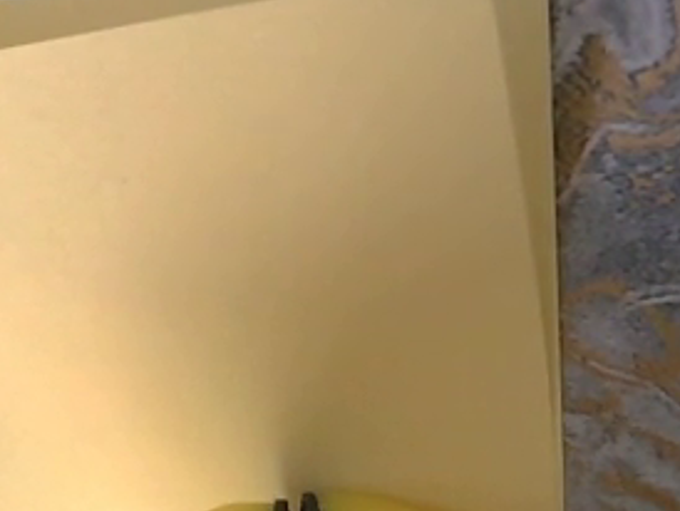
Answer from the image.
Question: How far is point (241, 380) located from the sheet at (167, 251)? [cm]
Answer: 1.4 cm

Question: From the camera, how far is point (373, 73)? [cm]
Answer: 7.7 cm

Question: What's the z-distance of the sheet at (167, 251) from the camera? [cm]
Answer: 9.3 cm

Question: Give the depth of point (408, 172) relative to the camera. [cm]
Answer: 7.9 cm

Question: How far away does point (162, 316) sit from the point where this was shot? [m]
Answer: 0.095 m

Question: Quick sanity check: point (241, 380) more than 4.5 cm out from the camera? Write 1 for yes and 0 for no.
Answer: 1

